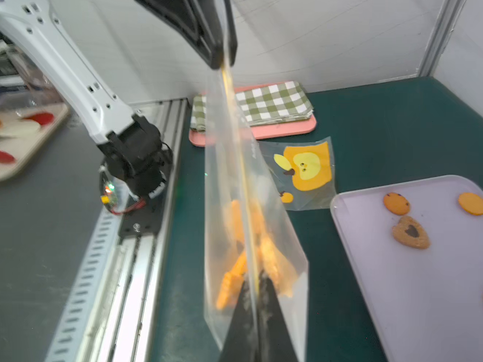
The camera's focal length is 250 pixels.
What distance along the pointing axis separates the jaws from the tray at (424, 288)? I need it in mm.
173

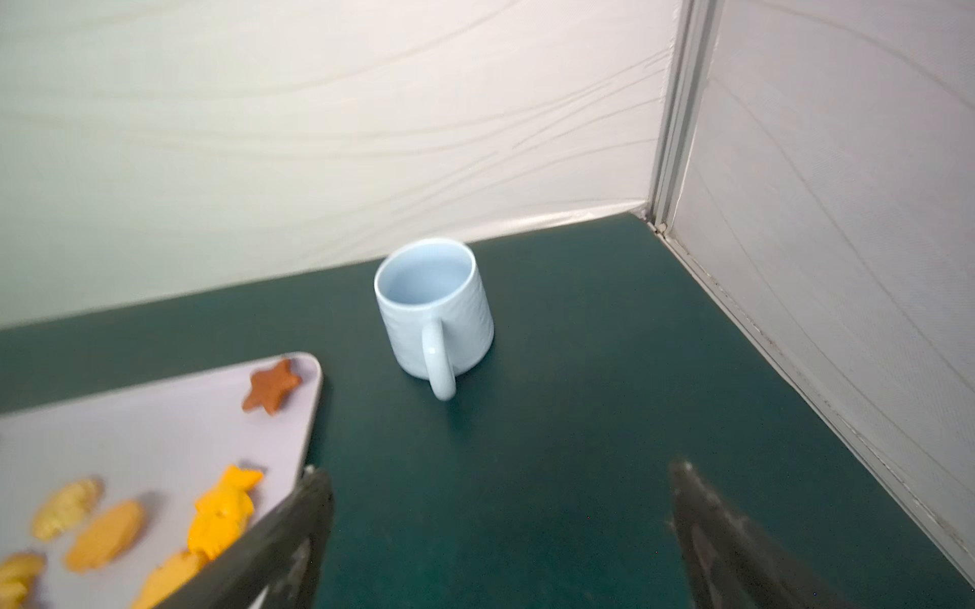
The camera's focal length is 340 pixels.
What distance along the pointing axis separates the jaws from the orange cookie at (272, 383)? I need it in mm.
189

